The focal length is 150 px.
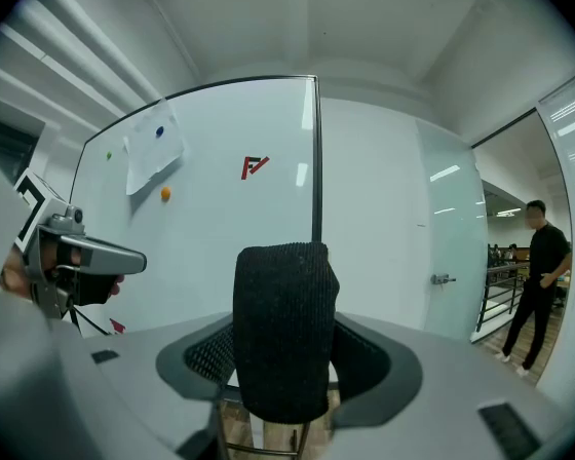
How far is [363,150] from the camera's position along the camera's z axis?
112.4cm

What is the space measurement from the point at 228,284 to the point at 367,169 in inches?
48.91

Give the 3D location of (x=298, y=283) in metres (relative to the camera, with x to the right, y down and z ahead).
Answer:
(0.006, 0.029, 0.081)

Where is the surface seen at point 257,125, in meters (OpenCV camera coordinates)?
(-0.074, -0.261, 0.343)

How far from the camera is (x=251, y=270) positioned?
88 millimetres

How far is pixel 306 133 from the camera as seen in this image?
337mm

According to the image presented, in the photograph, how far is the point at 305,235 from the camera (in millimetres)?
316

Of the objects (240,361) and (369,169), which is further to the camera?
(369,169)

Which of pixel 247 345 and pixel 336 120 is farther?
pixel 336 120

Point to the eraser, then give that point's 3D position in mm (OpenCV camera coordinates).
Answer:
[283, 329], at (-2, 53, 74)

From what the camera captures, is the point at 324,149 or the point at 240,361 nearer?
the point at 240,361

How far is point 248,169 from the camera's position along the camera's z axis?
0.332 m

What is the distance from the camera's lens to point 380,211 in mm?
1068

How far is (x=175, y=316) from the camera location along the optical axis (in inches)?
12.02

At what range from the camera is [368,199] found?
107.9 centimetres

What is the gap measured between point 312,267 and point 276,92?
0.488m

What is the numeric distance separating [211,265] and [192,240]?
73mm

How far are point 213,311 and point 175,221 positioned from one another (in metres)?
0.232
